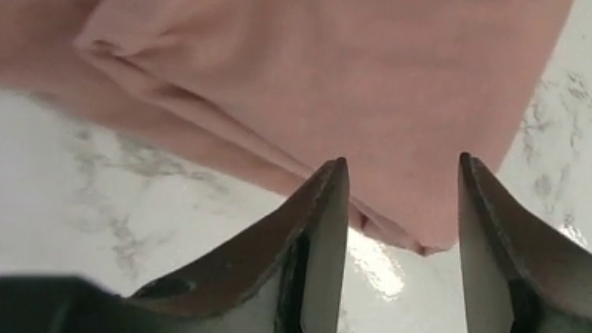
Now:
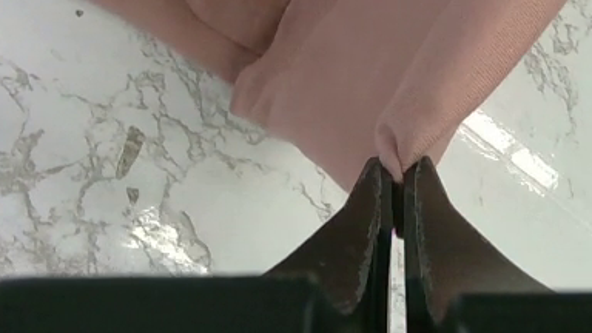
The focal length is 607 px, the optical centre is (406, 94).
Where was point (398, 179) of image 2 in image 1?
on the gripper
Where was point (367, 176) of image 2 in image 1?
on the gripper
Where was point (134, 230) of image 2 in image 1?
out of view
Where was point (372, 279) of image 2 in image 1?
on the gripper
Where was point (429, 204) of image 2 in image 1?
on the gripper
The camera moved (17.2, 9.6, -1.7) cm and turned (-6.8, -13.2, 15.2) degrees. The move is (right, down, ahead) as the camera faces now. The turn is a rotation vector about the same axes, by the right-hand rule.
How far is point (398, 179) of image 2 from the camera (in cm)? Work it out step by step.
Same point in image 1: it moves with the camera, so can't triangulate
Estimated depth ≈ 12.7 cm
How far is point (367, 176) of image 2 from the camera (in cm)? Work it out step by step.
Same point in image 1: it moves with the camera, so can't triangulate
Estimated depth ≈ 12.7 cm
